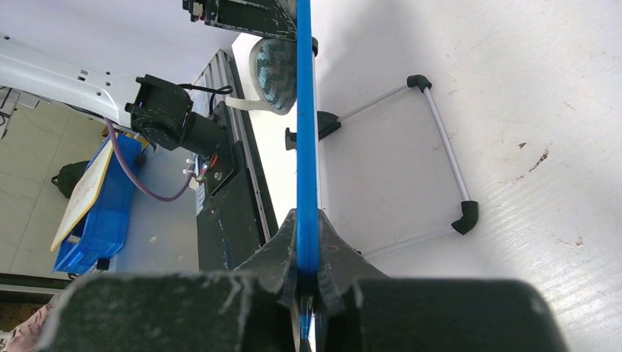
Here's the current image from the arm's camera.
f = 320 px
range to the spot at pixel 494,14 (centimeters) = 26.6
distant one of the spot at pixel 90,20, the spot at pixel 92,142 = spot at pixel 92,142
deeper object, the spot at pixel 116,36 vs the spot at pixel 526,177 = spot at pixel 116,36
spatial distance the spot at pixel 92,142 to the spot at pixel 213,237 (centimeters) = 225.5
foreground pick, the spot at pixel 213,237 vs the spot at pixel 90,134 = spot at pixel 213,237
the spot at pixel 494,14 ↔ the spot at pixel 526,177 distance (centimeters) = 15.1
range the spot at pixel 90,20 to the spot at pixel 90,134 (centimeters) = 192.6
